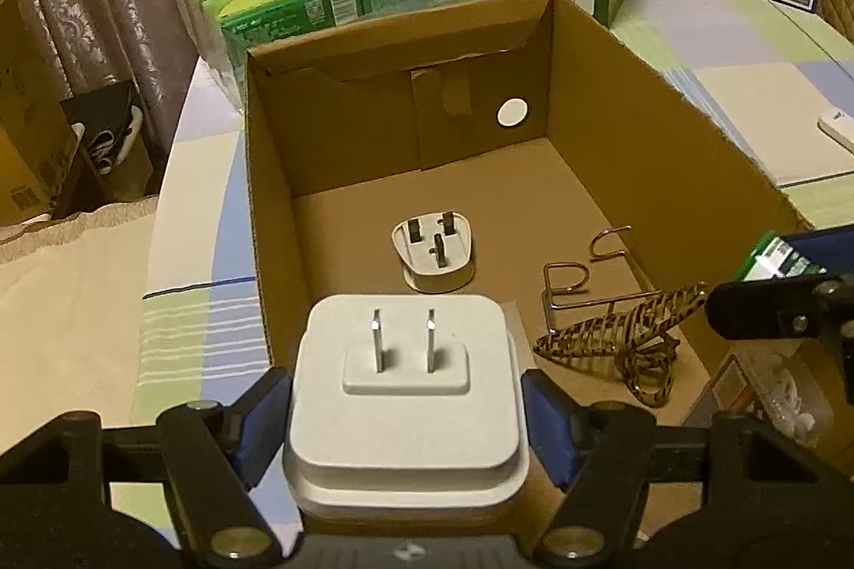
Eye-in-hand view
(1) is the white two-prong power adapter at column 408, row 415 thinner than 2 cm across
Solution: No
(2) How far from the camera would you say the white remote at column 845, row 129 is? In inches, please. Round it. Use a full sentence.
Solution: In this image, the depth of the white remote at column 845, row 129 is roughly 16 in.
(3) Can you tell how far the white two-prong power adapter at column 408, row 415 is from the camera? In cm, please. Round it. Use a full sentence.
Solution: Seen from the camera, the white two-prong power adapter at column 408, row 415 lies at a depth of 13 cm.
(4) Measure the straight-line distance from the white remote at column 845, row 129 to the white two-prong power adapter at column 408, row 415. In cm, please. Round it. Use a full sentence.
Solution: Taking depth into account, the white remote at column 845, row 129 and the white two-prong power adapter at column 408, row 415 are 51 cm apart.
